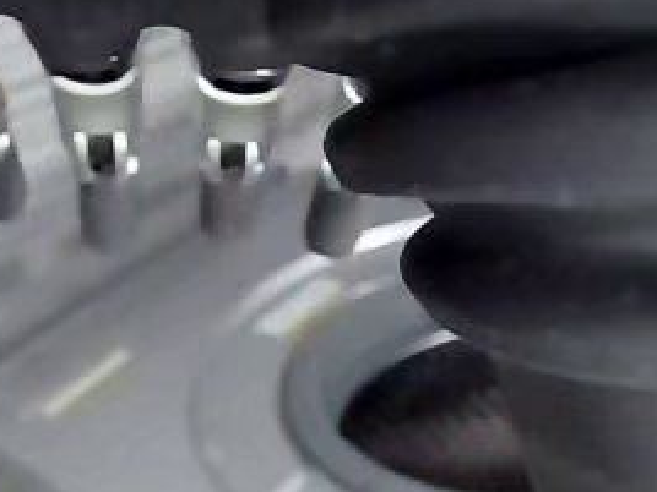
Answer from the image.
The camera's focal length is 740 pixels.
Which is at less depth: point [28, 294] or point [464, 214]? point [464, 214]
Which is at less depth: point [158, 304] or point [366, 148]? point [366, 148]
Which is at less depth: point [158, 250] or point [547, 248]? point [547, 248]
